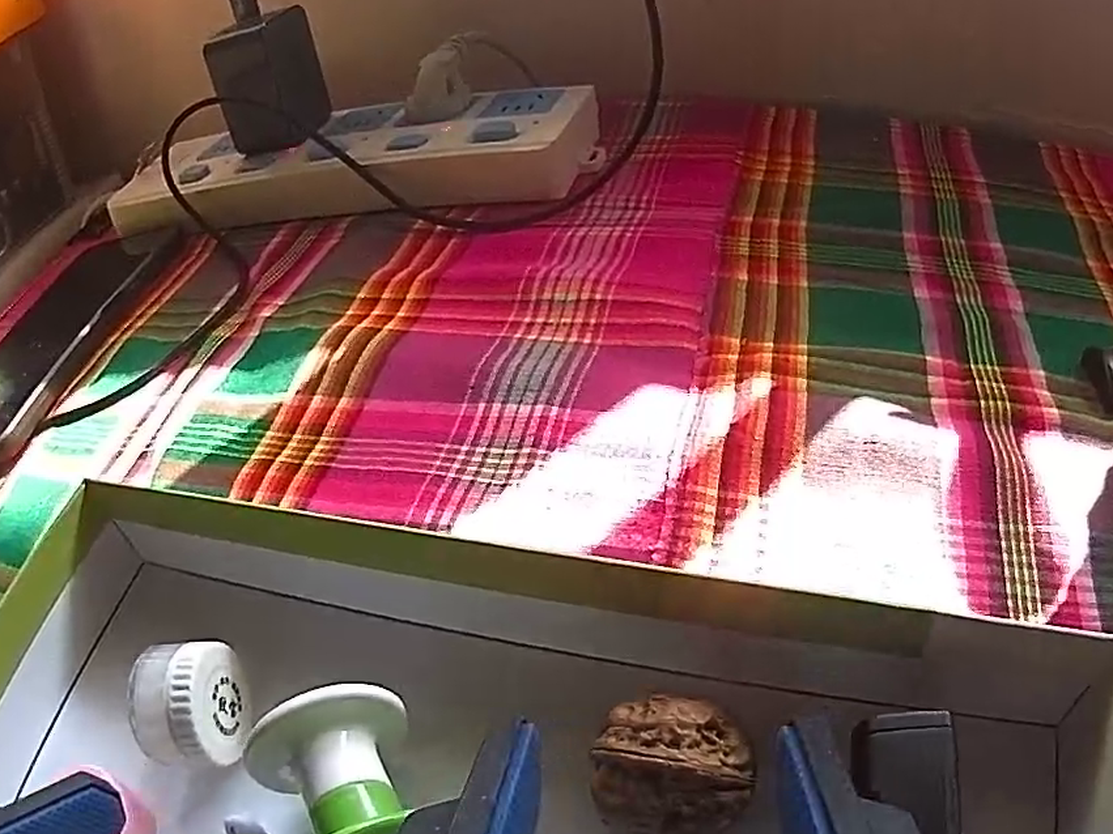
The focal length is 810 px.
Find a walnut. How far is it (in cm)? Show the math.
Pixel: (672, 767)
Opposite edges: (593, 766), (753, 766)
Apparent size = 753 - 593 = 160 px
Actual size: about 2.8 cm
Depth = focal length * actual size / apparent size = 810 * 2.8 / 160 = 14.2 cm
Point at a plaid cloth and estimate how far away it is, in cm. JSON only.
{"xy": [803, 348], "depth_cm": 23.7}
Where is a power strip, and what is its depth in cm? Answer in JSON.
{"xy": [513, 148], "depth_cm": 29.0}
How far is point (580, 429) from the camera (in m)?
0.217
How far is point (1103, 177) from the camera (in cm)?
31.5
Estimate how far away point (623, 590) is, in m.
0.148
